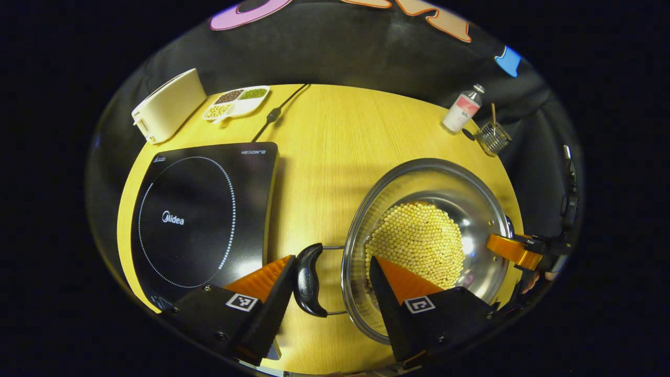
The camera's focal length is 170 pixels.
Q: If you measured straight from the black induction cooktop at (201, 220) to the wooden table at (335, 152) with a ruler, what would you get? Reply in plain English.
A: Best guess: 8.8 inches.
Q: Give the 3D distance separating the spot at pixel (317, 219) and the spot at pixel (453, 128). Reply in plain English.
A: Approximately 15.9 inches.
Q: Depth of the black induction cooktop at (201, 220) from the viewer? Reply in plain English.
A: It's 5.5 inches away.
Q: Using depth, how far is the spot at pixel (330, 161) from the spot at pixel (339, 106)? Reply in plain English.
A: Straight line: 7.1 inches.
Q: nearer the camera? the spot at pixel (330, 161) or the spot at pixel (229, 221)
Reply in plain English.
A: Pretty sure it's the spot at pixel (229, 221).
